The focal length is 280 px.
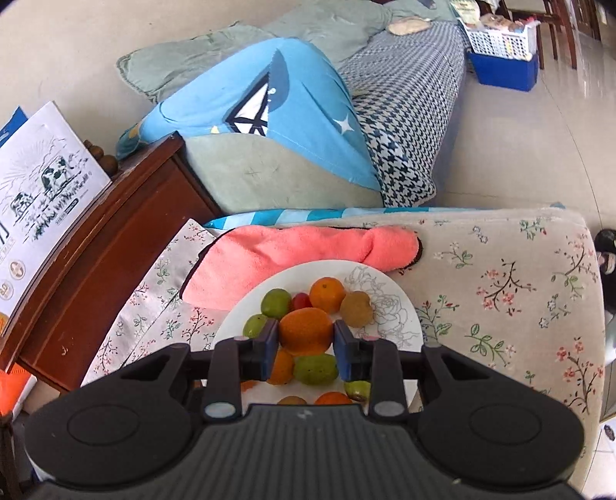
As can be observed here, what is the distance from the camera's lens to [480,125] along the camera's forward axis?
0.927 meters

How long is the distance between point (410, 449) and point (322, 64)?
0.329 meters

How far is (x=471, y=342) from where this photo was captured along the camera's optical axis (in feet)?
0.627

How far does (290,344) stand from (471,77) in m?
1.865

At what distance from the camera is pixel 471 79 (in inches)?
48.40

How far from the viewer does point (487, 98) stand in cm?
104.2

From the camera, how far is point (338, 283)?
0.253 meters

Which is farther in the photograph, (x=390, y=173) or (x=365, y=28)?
(x=365, y=28)

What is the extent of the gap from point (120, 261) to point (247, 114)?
0.974ft

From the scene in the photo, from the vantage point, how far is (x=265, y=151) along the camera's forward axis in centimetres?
36.8

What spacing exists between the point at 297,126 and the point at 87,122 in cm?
66.1

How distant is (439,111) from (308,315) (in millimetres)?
736

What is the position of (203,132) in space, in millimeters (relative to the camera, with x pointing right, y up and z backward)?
(-154, 193, -391)

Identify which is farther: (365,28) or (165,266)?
(365,28)

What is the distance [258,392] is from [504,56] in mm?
1671

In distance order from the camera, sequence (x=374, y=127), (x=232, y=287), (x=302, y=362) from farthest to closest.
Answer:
(x=374, y=127), (x=232, y=287), (x=302, y=362)

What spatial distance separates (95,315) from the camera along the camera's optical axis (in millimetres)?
358

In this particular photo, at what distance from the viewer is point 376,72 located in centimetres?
63.3

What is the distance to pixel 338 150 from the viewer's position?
318 mm

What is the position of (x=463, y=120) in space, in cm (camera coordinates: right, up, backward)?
(69.4, 60.2, -100.0)

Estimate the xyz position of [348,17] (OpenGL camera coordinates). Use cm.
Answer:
(21.2, 113.8, -98.4)

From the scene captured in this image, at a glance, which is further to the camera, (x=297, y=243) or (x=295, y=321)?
(x=297, y=243)

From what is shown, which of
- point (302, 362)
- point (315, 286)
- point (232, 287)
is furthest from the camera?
point (232, 287)
